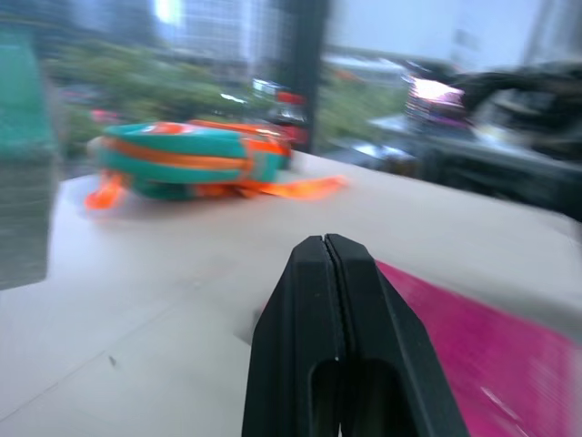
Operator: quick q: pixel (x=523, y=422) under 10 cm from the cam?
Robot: No.
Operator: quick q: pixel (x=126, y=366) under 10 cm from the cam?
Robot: No.
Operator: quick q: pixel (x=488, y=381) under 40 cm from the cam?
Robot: Yes.
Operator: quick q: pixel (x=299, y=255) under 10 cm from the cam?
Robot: Yes.
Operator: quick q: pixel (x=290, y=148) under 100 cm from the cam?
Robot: Yes.
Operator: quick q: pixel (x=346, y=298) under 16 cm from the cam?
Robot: Yes.
